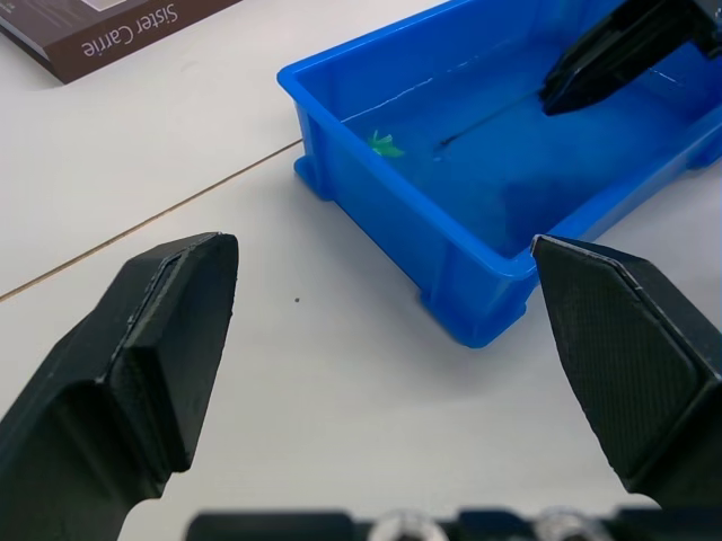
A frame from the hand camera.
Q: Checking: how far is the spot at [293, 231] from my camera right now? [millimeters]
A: 274 millimetres.
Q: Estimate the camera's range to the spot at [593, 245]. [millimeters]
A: 86 millimetres.
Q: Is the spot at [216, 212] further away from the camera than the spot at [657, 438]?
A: Yes.
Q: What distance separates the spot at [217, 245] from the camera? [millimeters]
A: 83 millimetres.
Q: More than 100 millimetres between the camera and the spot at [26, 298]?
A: Yes.
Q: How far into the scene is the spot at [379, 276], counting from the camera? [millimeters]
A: 252 millimetres.
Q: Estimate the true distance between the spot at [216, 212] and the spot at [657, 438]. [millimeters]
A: 269 millimetres.
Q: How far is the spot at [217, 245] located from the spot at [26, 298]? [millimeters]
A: 240 millimetres.
